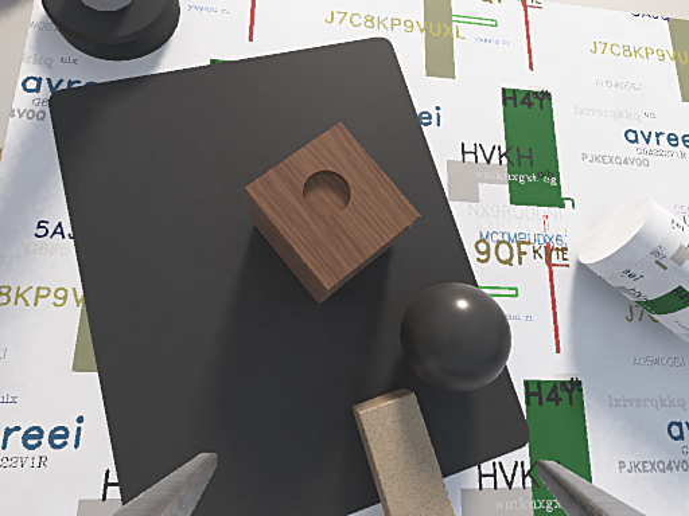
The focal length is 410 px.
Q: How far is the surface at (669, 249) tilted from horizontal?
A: 16 degrees.
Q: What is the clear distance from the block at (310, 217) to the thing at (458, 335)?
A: 3.6 cm.
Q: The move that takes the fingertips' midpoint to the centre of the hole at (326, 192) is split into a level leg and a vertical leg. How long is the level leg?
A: 12.0 cm.
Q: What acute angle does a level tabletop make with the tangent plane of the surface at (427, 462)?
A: 0 degrees.
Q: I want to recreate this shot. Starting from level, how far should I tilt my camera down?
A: 76 degrees.
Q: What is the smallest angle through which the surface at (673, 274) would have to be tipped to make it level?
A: 37 degrees.
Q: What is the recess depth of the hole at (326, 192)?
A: 0.5 cm.
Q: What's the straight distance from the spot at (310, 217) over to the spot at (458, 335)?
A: 10.3 cm.
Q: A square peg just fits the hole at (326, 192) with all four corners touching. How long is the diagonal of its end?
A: 2.7 cm.
